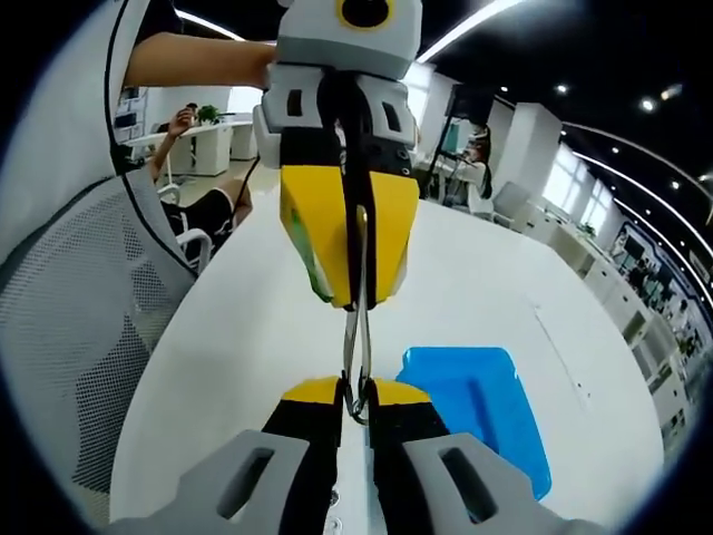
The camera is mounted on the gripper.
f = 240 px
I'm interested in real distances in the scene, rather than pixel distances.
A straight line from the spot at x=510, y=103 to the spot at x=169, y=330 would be 521.6 centimetres long.
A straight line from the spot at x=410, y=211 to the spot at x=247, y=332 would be 20.5 centimetres long.
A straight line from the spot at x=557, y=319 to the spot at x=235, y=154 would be 433.1 centimetres long.
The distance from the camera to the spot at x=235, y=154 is 321.8 centimetres.
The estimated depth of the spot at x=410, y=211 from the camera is 8.6 centimetres.
